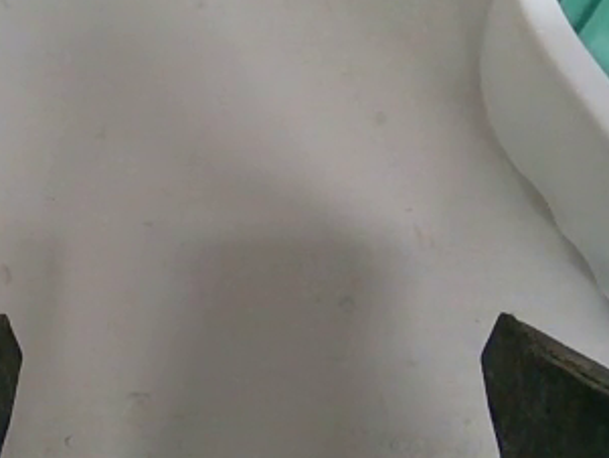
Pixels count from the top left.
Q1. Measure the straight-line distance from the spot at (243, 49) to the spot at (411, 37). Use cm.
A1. Best guess: 4.1 centimetres.

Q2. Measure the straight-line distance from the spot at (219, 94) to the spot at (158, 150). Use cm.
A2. Best guess: 2.0 centimetres.

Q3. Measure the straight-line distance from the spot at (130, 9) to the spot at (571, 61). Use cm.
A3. Best guess: 11.3 centimetres.

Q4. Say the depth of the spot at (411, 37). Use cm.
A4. Estimated at 19.6 centimetres.

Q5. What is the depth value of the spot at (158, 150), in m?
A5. Depth: 0.188 metres.

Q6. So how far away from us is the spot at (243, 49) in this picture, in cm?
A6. The spot at (243, 49) sits about 19.5 centimetres away.

